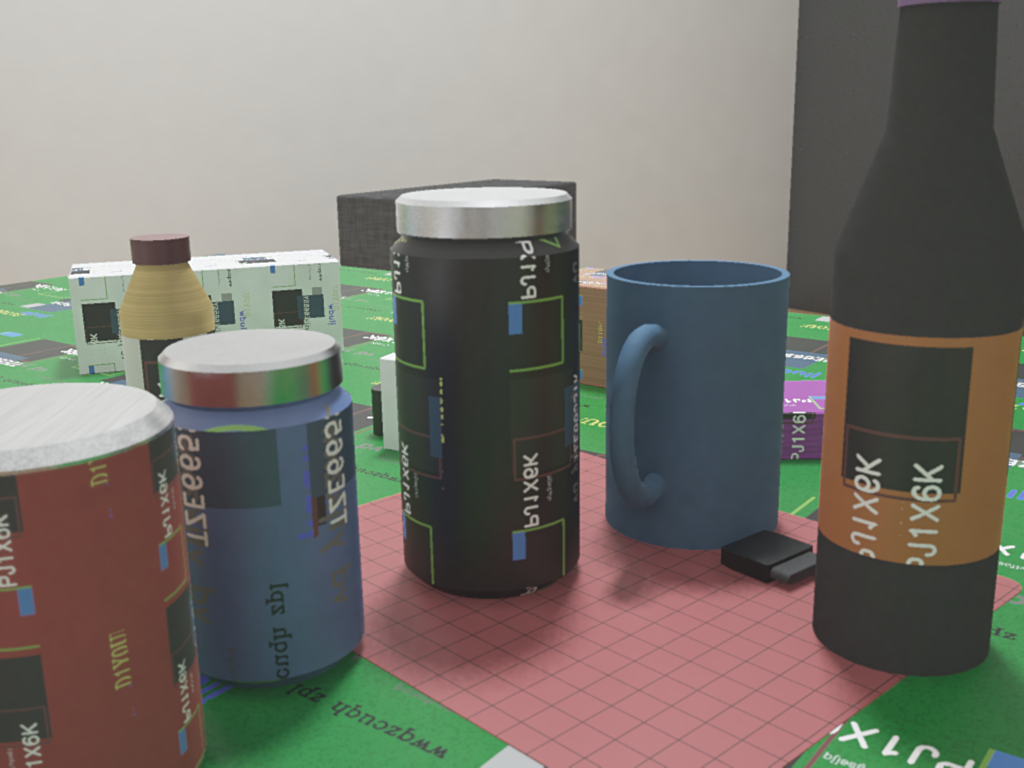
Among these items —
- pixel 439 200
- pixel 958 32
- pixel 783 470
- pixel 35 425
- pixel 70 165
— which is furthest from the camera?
pixel 70 165

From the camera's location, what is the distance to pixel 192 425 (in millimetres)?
334

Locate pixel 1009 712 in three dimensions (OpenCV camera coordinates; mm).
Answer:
(156, 103, 339)

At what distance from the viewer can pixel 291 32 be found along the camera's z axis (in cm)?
277.7

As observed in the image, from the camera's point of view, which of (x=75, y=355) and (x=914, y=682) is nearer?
(x=914, y=682)

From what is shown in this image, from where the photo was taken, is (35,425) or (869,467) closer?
(35,425)

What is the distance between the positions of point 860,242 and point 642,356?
10.8cm

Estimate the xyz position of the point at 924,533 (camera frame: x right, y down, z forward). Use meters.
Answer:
(0.132, 0.048, 0.347)

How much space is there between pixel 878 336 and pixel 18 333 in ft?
2.70

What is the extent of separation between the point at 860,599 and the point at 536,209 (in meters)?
0.17

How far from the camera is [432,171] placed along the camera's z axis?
312.2 cm

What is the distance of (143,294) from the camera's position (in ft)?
1.82

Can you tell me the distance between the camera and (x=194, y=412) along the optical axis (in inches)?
13.27

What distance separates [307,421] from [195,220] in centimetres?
251.7

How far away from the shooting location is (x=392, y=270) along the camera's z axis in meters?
0.41

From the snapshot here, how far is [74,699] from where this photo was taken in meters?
0.27

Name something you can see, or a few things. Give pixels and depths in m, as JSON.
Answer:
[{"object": "mug", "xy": [694, 400], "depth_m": 0.448}]

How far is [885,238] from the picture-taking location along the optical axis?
0.34 meters
